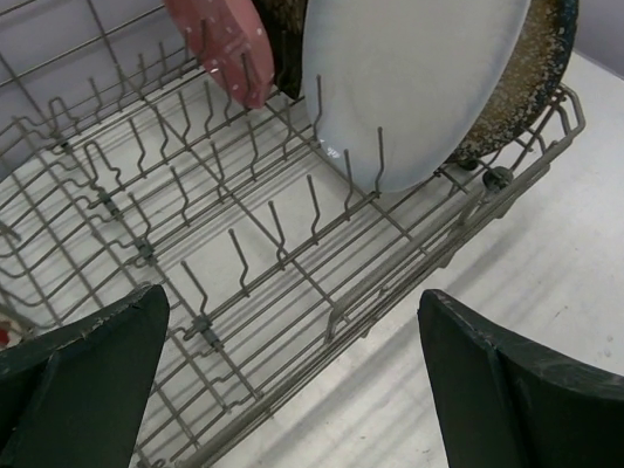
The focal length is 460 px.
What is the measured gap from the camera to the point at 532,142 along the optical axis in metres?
0.463

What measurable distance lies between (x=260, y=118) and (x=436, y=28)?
0.862 ft

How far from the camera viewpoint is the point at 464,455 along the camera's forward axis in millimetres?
105

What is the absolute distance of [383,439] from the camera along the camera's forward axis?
41.2cm

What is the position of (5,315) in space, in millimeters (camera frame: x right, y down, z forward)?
(-308, 82, 452)

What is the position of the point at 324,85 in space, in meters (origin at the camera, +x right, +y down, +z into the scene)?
(0.013, -0.152, 0.478)

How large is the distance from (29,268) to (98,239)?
78 mm

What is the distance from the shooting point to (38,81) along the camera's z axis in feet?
1.705

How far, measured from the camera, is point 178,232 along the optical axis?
0.508 metres

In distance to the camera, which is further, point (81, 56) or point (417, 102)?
point (81, 56)

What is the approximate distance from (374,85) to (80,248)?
0.347 metres

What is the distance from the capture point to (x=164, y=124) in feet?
1.868

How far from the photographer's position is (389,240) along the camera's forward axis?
1.658ft

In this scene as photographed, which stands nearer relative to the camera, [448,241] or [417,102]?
[448,241]

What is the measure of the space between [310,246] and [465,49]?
23.2 centimetres

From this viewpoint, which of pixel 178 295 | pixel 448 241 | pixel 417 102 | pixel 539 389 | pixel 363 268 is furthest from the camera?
pixel 363 268

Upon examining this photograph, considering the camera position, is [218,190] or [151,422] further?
[218,190]

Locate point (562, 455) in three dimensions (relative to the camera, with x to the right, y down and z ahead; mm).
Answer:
(36, 32, 64)

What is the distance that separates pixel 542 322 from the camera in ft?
1.524

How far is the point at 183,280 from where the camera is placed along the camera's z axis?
484 millimetres

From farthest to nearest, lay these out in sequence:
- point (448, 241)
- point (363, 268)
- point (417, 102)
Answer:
point (363, 268) > point (417, 102) > point (448, 241)

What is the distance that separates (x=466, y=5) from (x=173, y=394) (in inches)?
15.96

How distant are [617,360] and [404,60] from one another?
35.4 centimetres
